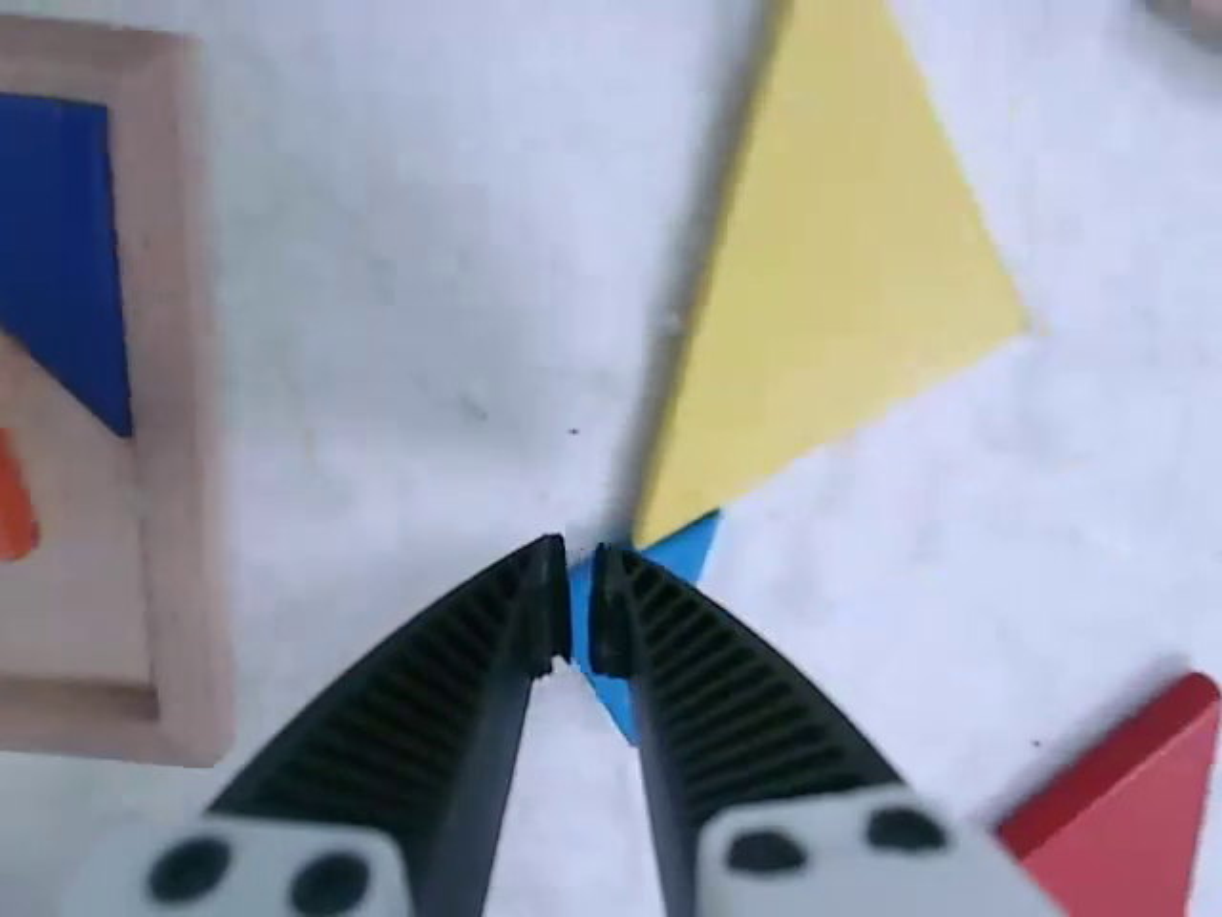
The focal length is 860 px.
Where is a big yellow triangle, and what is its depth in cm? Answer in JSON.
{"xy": [841, 287], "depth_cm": 11.9}
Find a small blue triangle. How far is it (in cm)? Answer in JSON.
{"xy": [673, 547], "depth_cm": 13.5}
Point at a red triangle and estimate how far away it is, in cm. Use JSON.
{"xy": [1127, 805], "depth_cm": 14.7}
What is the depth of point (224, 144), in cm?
12.2
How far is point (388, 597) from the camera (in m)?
0.146
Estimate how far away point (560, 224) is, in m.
0.124
